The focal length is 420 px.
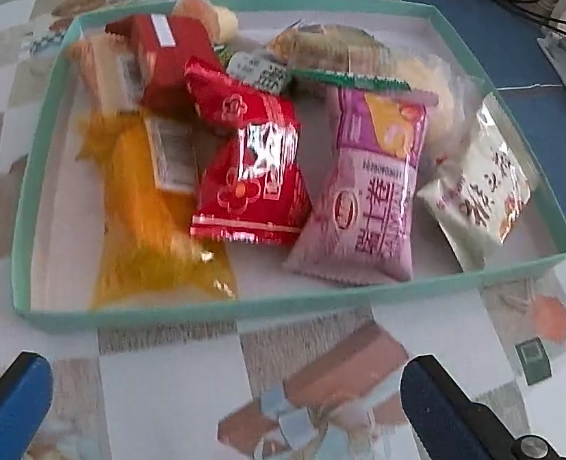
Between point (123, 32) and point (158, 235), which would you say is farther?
point (123, 32)

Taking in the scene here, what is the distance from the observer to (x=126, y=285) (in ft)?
0.520

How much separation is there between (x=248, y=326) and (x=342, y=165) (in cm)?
8.5

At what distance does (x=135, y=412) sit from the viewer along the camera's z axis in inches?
6.52

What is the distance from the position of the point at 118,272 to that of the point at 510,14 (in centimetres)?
48.7

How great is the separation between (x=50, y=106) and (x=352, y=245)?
0.637ft

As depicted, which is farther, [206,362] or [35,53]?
[35,53]

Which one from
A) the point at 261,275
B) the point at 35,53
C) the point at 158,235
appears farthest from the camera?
the point at 35,53

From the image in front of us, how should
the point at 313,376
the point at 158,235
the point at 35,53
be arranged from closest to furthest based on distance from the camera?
the point at 158,235, the point at 313,376, the point at 35,53

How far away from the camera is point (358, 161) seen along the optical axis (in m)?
0.186

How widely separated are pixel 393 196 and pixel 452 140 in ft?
0.205

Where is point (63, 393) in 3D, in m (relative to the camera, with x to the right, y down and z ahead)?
(-0.099, 0.077, 0.164)

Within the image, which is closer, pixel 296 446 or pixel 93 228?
pixel 296 446

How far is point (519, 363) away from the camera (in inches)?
7.66

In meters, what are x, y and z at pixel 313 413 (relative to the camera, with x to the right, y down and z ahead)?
(0.015, 0.081, 0.174)

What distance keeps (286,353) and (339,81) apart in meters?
0.133

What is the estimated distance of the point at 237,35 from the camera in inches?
11.74

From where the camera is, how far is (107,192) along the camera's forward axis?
18.6 centimetres

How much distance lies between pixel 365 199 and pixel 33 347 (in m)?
0.172

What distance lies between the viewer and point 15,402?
0.245 ft

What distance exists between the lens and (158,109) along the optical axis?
19.8 cm

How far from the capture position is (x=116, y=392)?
16.9 centimetres

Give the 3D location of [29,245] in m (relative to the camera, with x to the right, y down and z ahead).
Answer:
(-0.123, 0.008, 0.179)
